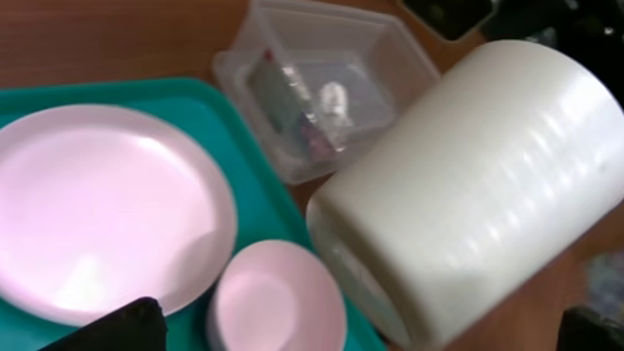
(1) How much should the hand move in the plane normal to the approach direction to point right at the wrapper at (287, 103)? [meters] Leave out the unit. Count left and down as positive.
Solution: +0.08, +0.05
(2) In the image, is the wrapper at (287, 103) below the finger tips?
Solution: no
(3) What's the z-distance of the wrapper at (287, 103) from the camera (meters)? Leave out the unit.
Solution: 0.44
